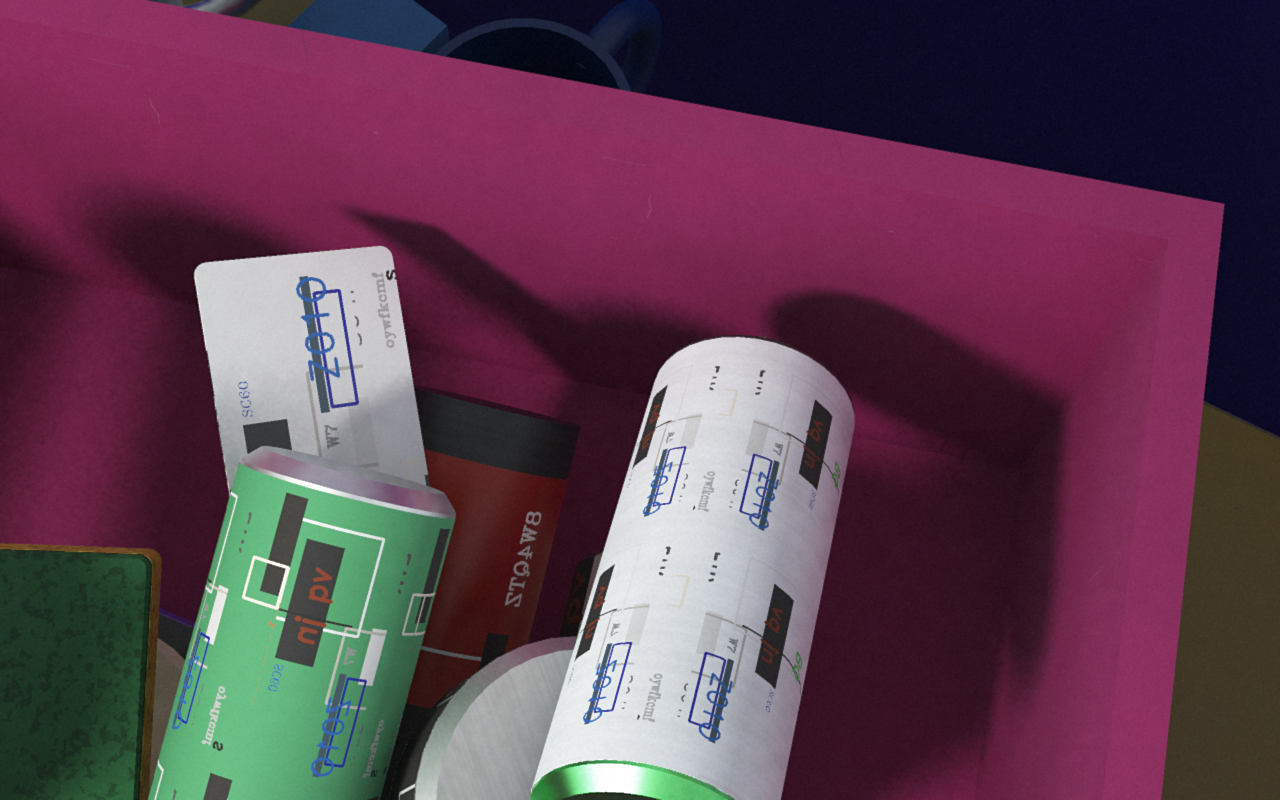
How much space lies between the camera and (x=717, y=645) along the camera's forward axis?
0.395 metres

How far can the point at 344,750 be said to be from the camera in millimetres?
418

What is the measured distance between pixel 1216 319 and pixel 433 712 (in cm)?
81.2

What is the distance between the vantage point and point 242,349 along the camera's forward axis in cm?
46.3

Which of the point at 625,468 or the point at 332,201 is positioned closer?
the point at 332,201

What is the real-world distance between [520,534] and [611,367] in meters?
0.096

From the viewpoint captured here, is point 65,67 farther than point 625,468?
No

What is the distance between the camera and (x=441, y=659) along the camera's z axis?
1.596 ft

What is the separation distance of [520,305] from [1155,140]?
1.886 ft

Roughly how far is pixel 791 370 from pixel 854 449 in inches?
5.43

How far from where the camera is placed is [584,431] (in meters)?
0.584

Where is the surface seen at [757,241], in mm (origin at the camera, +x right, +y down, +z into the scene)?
(30, -41, 471)

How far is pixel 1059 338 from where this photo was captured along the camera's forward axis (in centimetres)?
48.7

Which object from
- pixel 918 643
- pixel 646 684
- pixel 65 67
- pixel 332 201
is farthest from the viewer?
pixel 918 643

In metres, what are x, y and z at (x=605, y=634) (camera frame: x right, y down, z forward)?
(-0.008, 0.052, 0.404)

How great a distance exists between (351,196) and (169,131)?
50 mm

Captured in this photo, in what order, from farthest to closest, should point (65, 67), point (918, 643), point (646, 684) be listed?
point (918, 643), point (65, 67), point (646, 684)

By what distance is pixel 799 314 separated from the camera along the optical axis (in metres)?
0.507

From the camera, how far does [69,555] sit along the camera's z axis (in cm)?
46.1

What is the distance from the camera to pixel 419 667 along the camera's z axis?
0.486 meters

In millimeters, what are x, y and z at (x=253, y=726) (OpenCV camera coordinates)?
(-87, 74, 412)

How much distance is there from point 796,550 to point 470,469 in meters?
0.104

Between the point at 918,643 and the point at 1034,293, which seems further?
the point at 918,643
